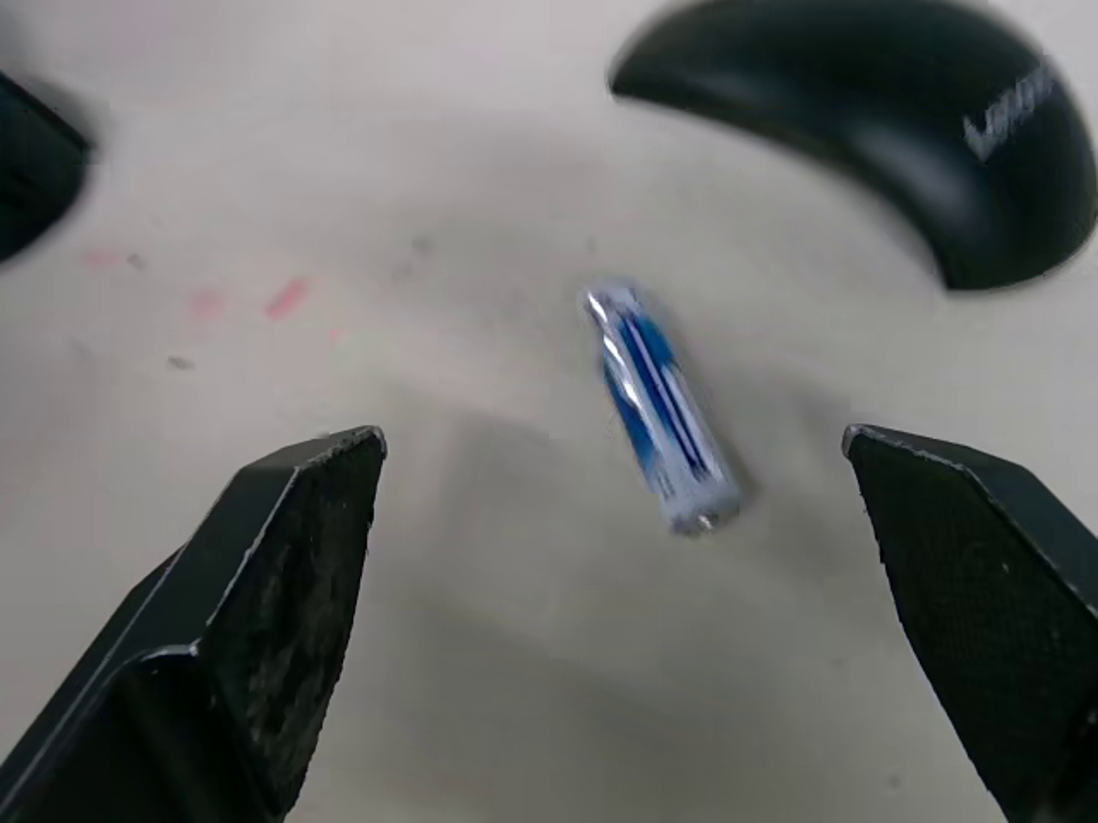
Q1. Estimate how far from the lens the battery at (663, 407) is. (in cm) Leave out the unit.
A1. 12.5

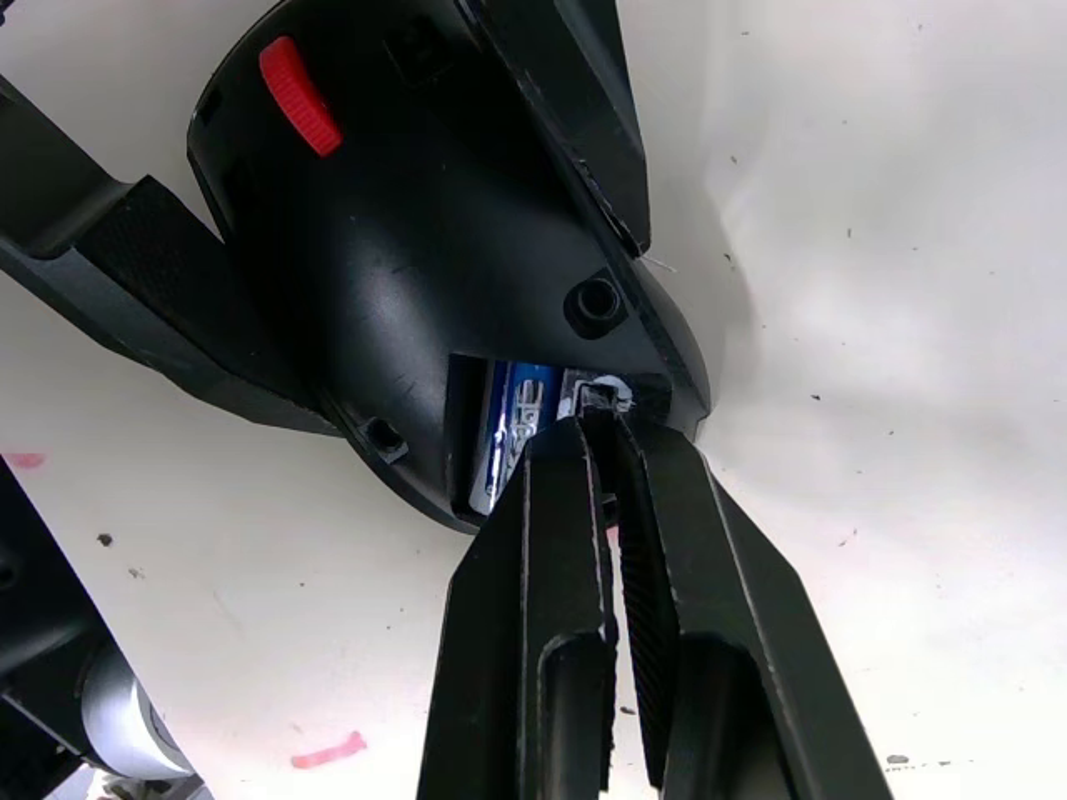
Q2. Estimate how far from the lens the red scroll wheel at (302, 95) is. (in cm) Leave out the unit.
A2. 9.9

